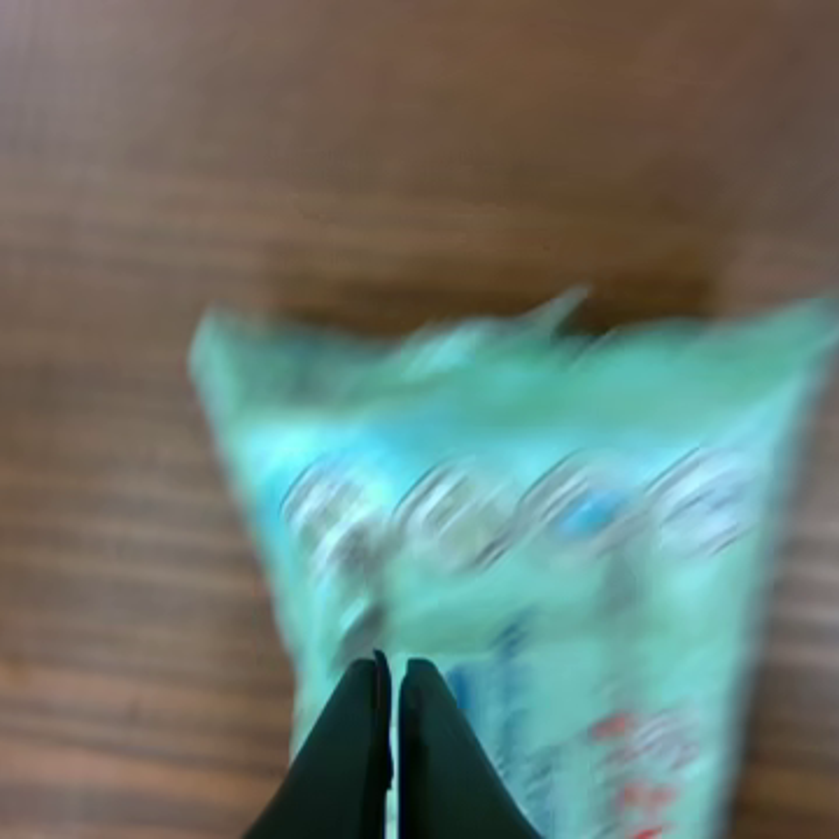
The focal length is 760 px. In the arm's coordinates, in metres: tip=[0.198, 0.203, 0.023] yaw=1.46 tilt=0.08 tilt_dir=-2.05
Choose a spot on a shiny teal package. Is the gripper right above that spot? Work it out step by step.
Shiny teal package: pixel (511, 478)
Where the gripper would land: (403, 592)
Offset right in the image ~ 0.015 m
Offset up in the image ~ 0.019 m
Image right, in the arm's axes = (cos(yaw), sin(yaw)) = (cos(1.46), sin(1.46)) = (0.111, 0.994)
Image up, in the arm's axes = (-sin(yaw), cos(yaw)) = (-0.994, 0.111)
Move = offset right * image right + offset up * image up = 0.015 * (0.111, 0.994) + 0.019 * (-0.994, 0.111) = (-0.017, 0.017) m
Goal = tip + move = (0.198, 0.203) + (-0.017, 0.017) = (0.181, 0.220) m
Distance to move = sqrt((-0.017)**2 + 0.017**2) = 0.024 m
Lined up (within 0.02 m)? 0.024 >= 0.02, so no
